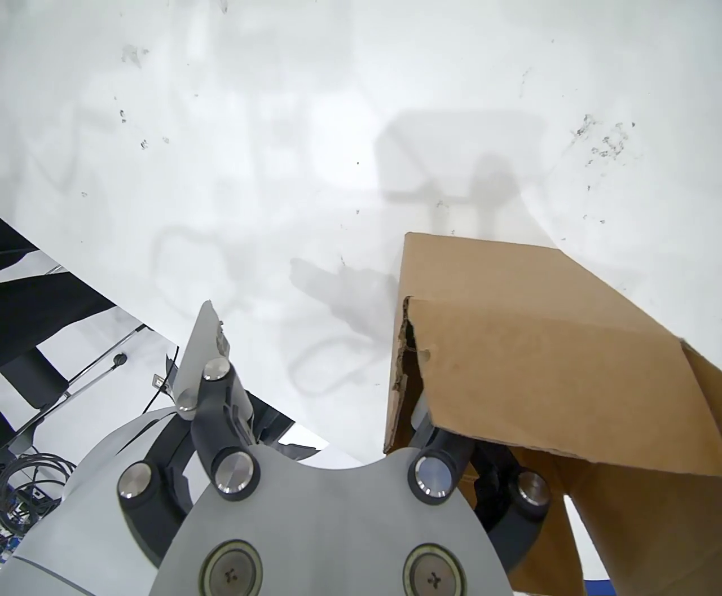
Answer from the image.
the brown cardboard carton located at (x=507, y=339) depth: 6.6 centimeters
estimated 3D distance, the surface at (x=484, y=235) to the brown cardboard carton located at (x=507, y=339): 9.2 centimeters
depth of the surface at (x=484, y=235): 14.0 centimeters
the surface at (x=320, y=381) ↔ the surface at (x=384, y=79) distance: 19.9 centimeters
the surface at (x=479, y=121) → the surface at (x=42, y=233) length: 33.7 centimeters
